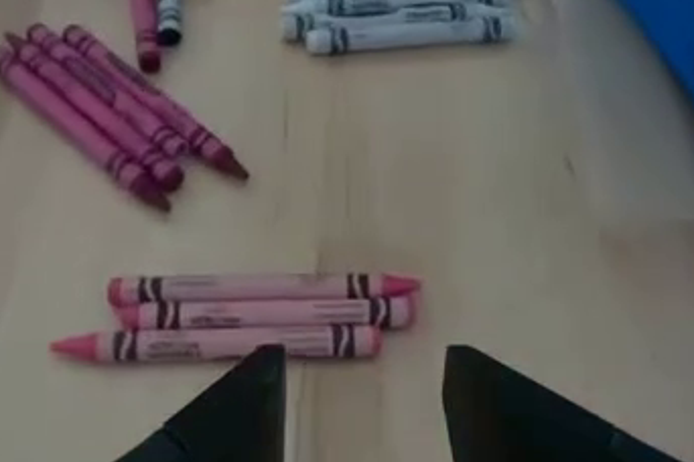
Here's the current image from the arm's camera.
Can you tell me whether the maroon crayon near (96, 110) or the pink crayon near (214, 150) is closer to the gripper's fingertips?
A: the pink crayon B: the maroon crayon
A
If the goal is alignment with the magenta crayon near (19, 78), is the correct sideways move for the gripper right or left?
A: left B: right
A
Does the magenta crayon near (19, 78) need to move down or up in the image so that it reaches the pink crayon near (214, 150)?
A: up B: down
B
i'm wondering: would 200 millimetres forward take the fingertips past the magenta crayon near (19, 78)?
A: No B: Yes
B
